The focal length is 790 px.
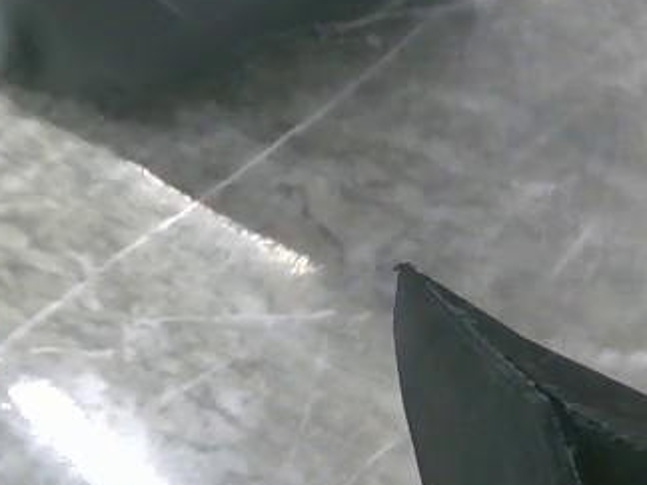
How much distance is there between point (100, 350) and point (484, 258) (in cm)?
17.9

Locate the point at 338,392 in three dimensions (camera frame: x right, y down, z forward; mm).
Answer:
(5, 62, 337)

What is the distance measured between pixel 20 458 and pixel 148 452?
0.215ft

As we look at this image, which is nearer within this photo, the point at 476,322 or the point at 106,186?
the point at 476,322

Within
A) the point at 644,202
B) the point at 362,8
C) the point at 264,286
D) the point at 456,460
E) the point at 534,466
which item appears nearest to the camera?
the point at 534,466

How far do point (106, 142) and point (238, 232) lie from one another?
9.2 cm

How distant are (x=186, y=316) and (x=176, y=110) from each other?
108 millimetres

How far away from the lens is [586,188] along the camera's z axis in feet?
1.113

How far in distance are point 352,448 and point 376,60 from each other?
0.177 meters

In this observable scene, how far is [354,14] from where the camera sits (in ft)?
1.270

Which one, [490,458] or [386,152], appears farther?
[386,152]

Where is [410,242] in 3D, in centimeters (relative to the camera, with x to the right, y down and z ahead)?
(3.6, 0.0, 34.9)

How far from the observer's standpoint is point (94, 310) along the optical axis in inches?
14.65

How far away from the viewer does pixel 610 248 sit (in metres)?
0.330

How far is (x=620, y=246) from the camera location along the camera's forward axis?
12.98 inches

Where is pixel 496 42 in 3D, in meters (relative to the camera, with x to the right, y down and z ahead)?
(0.078, -0.092, 0.367)

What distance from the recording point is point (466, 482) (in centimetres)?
11.1

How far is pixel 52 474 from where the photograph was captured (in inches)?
13.90

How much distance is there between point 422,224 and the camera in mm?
350

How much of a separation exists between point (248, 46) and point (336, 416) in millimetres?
186

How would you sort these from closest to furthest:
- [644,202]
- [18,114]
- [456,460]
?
1. [456,460]
2. [644,202]
3. [18,114]

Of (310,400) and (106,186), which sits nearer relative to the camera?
(310,400)

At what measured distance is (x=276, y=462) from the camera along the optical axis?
334 millimetres
